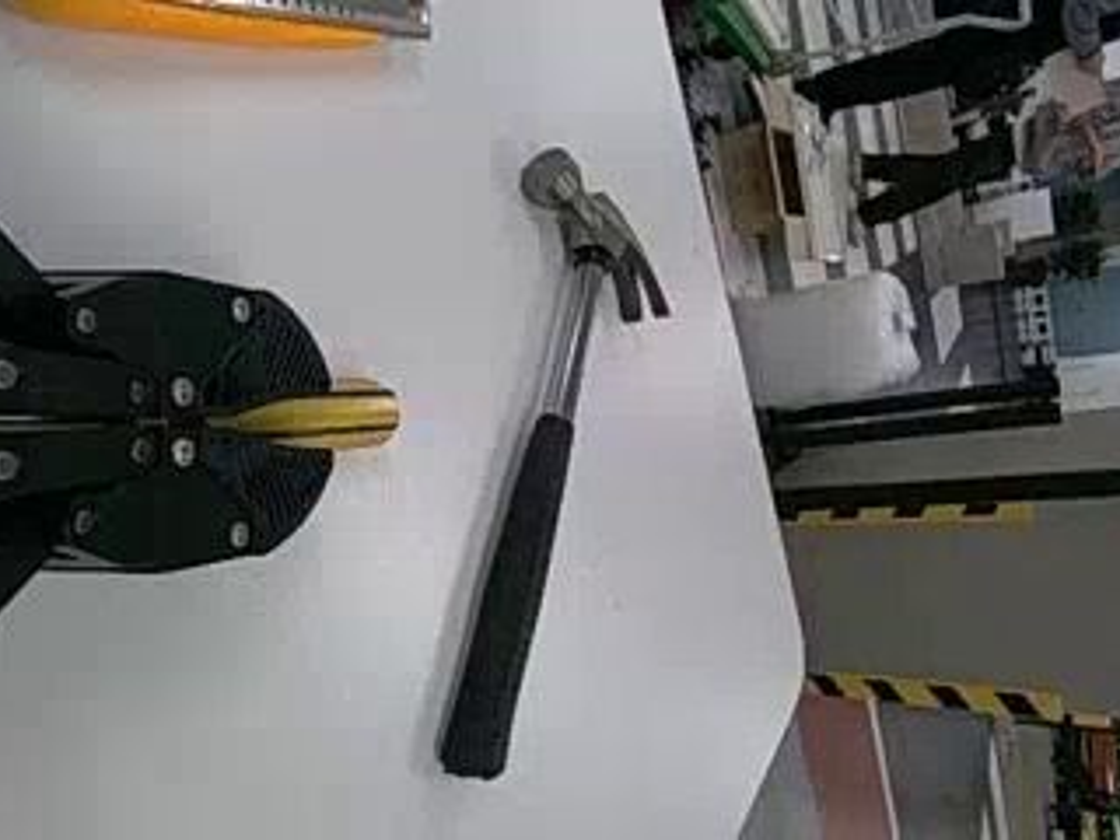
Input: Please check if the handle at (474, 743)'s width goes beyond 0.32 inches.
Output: yes
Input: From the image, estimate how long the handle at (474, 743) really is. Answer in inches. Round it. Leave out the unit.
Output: 5
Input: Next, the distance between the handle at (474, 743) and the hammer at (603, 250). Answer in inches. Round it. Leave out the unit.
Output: 8
